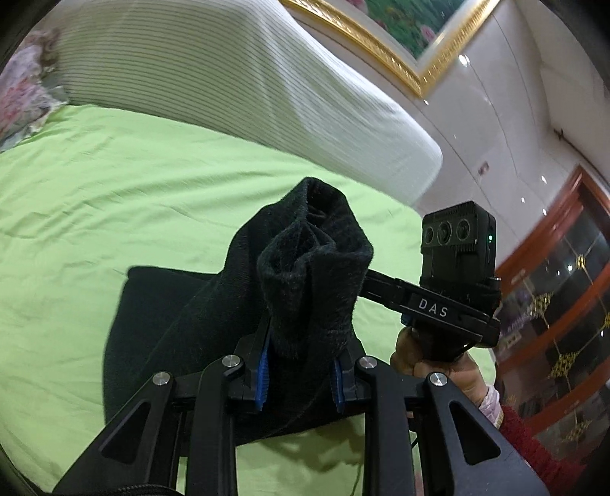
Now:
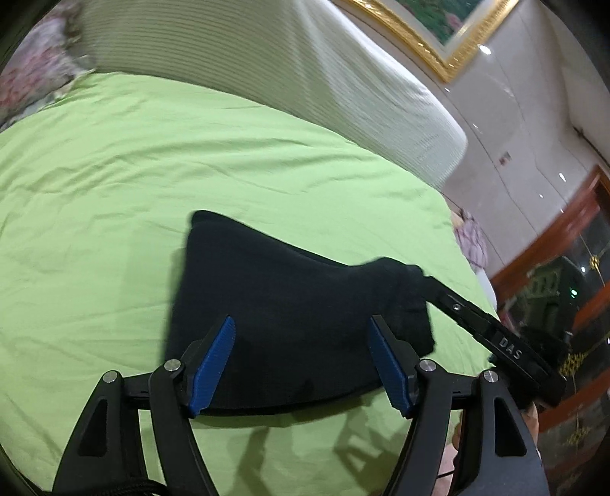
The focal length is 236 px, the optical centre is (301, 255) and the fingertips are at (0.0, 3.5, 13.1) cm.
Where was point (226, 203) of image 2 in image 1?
[186, 246]
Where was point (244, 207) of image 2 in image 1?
[204, 249]
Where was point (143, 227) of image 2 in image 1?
[108, 276]
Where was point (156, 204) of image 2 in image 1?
[121, 251]
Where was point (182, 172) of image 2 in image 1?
[145, 216]
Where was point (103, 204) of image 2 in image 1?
[73, 251]
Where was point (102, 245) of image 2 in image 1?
[73, 294]
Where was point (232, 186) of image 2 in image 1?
[193, 227]
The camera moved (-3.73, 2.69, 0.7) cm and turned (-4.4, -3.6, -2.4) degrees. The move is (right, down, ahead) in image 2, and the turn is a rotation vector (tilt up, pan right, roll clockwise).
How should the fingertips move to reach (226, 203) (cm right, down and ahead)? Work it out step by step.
Same point in image 1: (186, 246)
Lens distortion: too large to triangulate
Estimated depth: about 28.5 cm
Right of the camera: about -9.6 cm
Down from the camera: about -6.7 cm
From the fingertips = (right, down, depth) - fingertips = (-9.6, -6.7, 28.5) - (0.0, 3.5, 13.1) = (-9.6, -10.2, 15.4) cm
Between the fingers? no
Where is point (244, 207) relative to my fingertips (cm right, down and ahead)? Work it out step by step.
Same point in image 1: (204, 249)
Lens distortion: too large to triangulate
Estimated depth: about 29.5 cm
Right of the camera: about -7.4 cm
Down from the camera: about -6.3 cm
From the fingertips = (right, down, depth) - fingertips = (-7.4, -6.3, 29.5) - (0.0, 3.5, 13.1) = (-7.4, -9.8, 16.4) cm
Between the fingers? no
